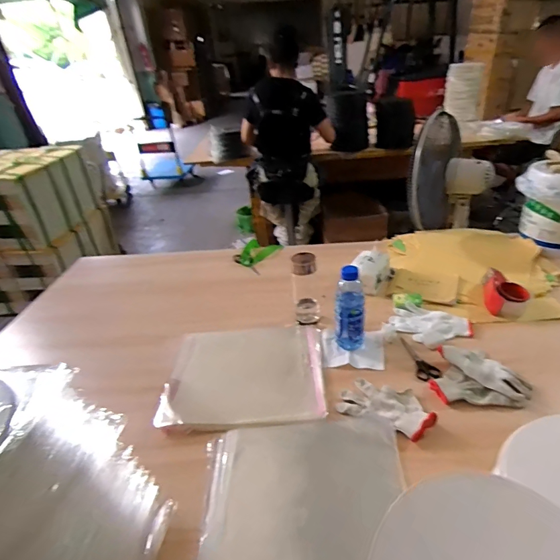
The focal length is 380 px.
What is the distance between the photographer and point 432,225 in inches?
56.13

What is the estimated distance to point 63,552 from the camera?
40.8 cm

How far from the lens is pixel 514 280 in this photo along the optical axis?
100.5 cm

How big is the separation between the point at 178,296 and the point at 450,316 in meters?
0.795

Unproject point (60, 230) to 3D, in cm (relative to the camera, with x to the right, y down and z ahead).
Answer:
(-124.0, -27.2, 228.8)

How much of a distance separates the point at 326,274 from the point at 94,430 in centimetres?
75.3

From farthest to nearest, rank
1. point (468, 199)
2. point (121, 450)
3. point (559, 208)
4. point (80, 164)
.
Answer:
point (80, 164) → point (468, 199) → point (559, 208) → point (121, 450)

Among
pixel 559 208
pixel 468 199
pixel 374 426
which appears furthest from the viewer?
pixel 468 199

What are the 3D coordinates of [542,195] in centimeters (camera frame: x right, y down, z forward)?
(79.7, -25.5, 111.8)

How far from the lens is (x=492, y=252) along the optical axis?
111.3 centimetres

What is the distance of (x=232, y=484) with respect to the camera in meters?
0.618

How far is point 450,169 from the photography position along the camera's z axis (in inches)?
52.41

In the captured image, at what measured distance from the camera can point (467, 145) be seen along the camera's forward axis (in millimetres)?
2513

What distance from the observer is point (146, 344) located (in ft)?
3.608

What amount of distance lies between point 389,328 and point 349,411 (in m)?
0.280

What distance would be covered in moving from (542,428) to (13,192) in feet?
7.207

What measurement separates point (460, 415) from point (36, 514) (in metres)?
0.663

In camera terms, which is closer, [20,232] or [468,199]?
[468,199]

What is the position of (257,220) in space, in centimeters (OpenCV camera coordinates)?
(-14.7, -40.0, 266.0)

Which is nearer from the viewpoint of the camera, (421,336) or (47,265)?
(421,336)

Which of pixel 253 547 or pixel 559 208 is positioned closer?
pixel 253 547

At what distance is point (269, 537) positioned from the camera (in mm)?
546

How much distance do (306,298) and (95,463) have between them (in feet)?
2.102
